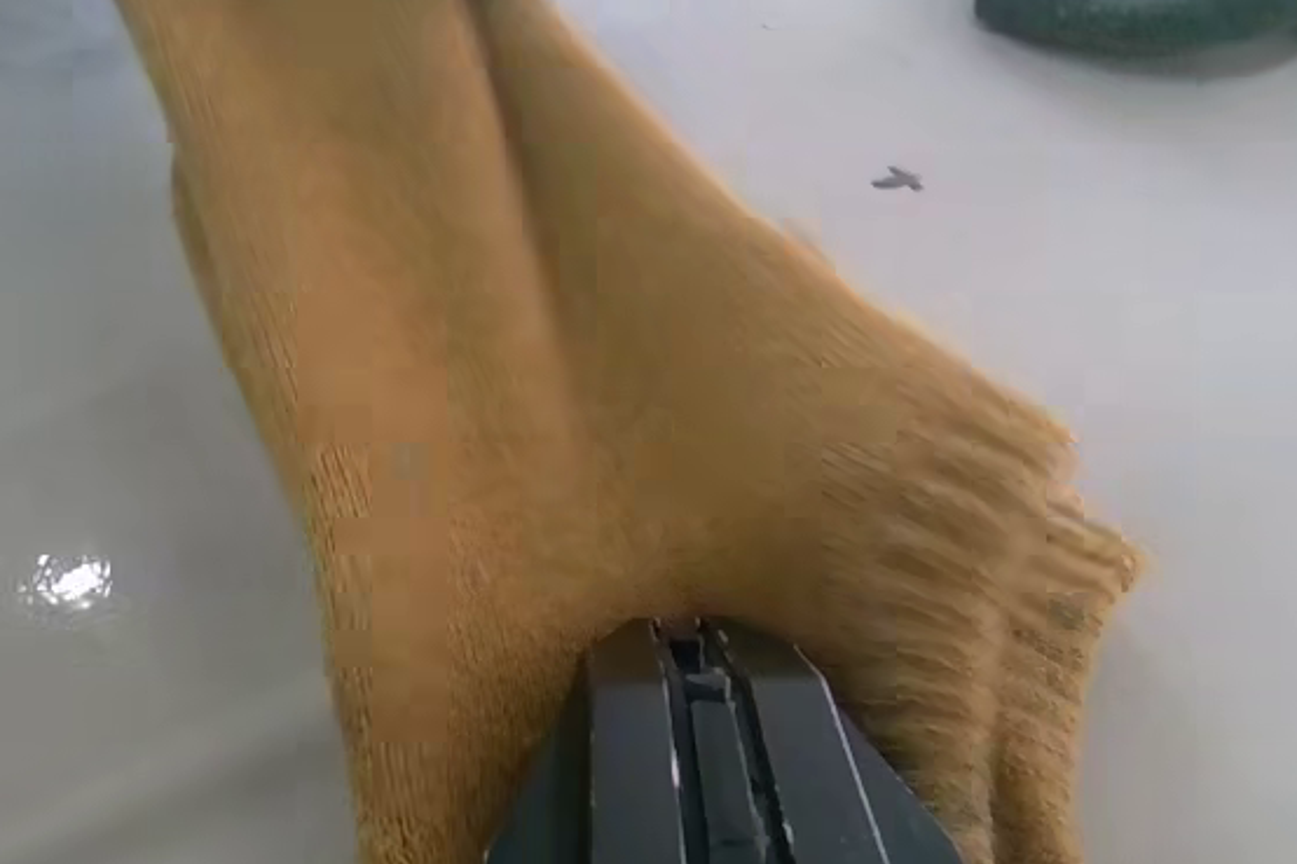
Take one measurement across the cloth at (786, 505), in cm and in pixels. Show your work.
Physical span ≈ 8.0 cm
Endpoints: (323, 632), (1064, 430)
Span in the image = √((1064 - 323)² + (632 - 430)²) = 768 px
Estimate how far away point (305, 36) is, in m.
0.132
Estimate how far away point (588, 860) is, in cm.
6.1
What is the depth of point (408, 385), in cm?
10.8
